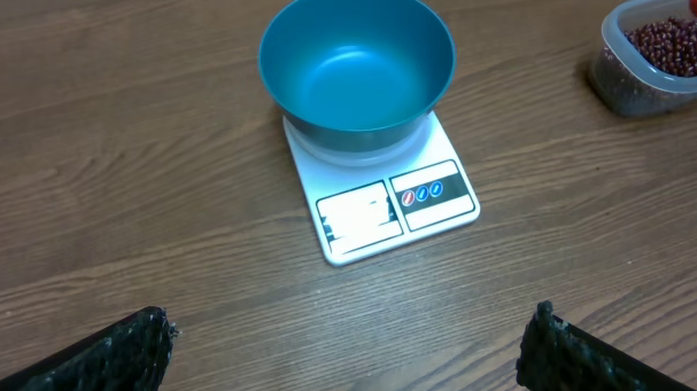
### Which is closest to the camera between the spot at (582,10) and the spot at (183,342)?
The spot at (183,342).

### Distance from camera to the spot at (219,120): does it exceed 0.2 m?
Yes.

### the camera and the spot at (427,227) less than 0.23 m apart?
No.

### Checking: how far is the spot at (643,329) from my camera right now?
0.314 m.

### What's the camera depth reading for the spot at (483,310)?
0.322 m.

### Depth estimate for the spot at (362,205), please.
0.345 m.

